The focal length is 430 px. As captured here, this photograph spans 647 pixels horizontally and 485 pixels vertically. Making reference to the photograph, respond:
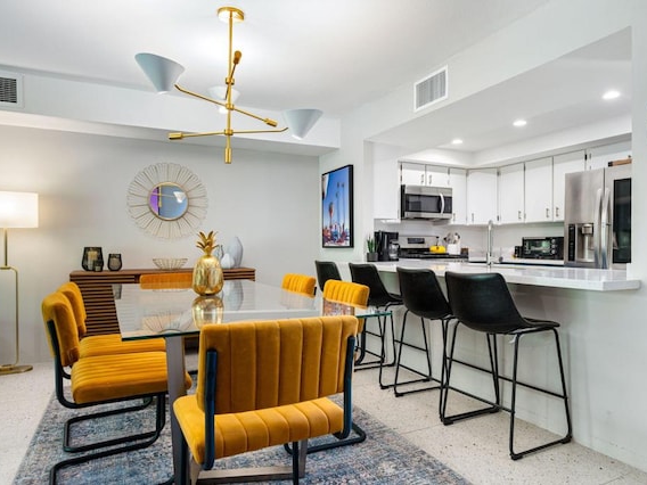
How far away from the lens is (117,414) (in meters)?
2.83

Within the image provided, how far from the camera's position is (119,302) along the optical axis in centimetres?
242

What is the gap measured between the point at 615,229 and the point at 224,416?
398 centimetres

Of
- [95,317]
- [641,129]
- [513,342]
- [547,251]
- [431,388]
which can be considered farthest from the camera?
[547,251]

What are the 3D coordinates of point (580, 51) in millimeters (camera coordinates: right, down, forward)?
(1437, -1067, 2392)

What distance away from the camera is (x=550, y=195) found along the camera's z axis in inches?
203

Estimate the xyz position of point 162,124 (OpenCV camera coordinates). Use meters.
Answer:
(-1.50, -1.10, 4.09)

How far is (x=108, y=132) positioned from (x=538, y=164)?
193 inches

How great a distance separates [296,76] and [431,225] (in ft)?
11.0

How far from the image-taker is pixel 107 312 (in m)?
4.00

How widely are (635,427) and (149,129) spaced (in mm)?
4223

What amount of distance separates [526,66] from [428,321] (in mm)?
1991

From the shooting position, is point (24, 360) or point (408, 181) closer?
point (24, 360)

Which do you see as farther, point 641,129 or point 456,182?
point 456,182

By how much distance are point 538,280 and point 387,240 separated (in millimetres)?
2267

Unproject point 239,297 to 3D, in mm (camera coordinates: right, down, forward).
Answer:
(-497, 329, 2600)

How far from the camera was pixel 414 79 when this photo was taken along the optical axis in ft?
12.0

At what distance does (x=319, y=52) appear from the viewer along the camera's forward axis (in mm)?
3172

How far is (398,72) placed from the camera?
3.52 meters

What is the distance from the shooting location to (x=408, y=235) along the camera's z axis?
6045 mm

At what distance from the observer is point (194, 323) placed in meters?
1.71

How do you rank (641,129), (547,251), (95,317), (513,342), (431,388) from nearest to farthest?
(641,129) → (513,342) → (431,388) → (95,317) → (547,251)

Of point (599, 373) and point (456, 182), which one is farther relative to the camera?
point (456, 182)
